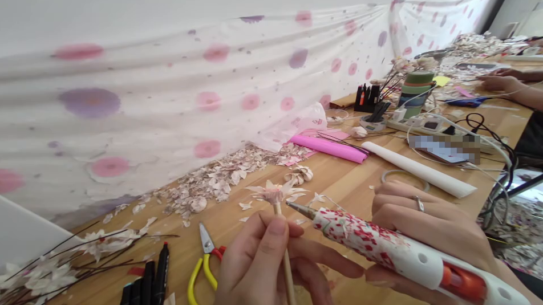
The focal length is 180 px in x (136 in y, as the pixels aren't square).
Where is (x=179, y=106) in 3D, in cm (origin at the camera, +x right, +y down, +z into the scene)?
(-24.6, -16.4, 45.6)

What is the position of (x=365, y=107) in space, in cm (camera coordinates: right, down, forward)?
(41.7, -26.7, 78.6)

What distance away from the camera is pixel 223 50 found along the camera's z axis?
1.413 ft

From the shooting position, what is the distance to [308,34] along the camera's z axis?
1.840 feet

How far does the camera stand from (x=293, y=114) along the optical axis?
73.6 cm

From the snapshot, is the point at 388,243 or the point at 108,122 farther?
the point at 108,122

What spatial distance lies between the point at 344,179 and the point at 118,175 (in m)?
0.60

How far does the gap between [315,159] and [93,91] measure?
23.23 inches

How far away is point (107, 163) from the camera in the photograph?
44.5 cm

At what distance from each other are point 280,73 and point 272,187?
592 millimetres

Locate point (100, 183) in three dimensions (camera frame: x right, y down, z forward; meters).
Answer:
(-0.445, 0.104, 0.468)

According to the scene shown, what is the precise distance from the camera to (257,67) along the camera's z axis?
20.44 inches

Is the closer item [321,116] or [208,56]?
[208,56]

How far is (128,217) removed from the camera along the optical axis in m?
0.50

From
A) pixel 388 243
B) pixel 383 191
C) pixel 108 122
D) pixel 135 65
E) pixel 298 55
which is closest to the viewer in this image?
pixel 388 243

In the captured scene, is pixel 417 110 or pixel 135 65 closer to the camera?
pixel 135 65

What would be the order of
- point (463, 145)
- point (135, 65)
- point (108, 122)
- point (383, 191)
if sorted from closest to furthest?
point (383, 191)
point (135, 65)
point (108, 122)
point (463, 145)

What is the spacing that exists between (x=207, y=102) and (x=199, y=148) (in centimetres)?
20.1

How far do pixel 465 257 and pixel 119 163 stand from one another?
2.021 feet

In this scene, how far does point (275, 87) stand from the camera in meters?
0.61

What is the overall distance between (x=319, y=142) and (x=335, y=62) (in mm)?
504

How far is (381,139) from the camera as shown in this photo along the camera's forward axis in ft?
2.06

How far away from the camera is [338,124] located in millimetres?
745
